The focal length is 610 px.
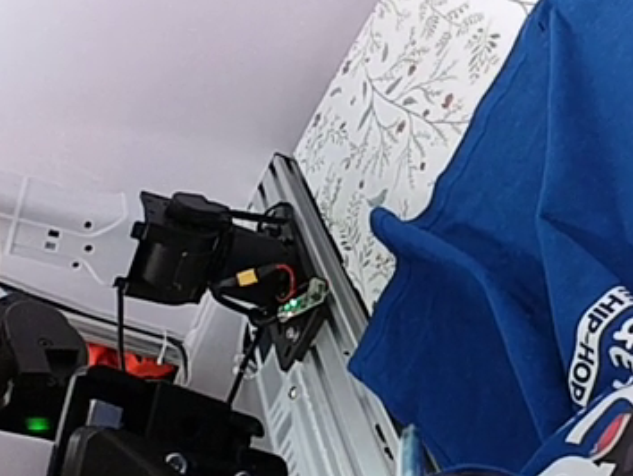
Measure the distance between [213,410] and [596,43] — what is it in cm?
25.4

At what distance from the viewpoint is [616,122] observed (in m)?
0.25

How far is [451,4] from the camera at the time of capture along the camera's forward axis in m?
0.46

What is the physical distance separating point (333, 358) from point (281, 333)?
0.266ft

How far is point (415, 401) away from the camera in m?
0.32

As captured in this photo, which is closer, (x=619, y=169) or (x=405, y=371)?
(x=619, y=169)

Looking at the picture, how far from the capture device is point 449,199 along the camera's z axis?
361 millimetres

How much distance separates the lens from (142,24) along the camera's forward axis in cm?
63.6

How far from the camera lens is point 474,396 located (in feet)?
0.92

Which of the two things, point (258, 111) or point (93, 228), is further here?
point (258, 111)

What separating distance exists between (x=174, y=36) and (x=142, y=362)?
418 mm

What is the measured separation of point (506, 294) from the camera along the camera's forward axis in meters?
0.26

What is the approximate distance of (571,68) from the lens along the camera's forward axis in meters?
0.28

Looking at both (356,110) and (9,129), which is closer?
(356,110)

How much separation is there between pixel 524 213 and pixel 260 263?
26.7 centimetres

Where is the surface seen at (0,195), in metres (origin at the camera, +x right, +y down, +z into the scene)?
(-0.230, -0.034, 0.405)

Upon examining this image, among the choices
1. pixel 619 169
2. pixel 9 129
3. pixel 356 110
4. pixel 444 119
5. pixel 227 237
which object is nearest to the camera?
pixel 619 169

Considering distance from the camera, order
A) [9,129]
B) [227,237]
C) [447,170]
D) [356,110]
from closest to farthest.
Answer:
[447,170]
[227,237]
[356,110]
[9,129]

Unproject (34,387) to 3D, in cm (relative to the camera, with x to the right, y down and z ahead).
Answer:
(-11.7, 5.8, 22.8)

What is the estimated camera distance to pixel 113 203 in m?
0.45

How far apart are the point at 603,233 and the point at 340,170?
0.32 meters

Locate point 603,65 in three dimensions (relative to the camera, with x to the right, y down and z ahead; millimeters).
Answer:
(139, -89, 273)

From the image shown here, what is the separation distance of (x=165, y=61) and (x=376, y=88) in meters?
0.27
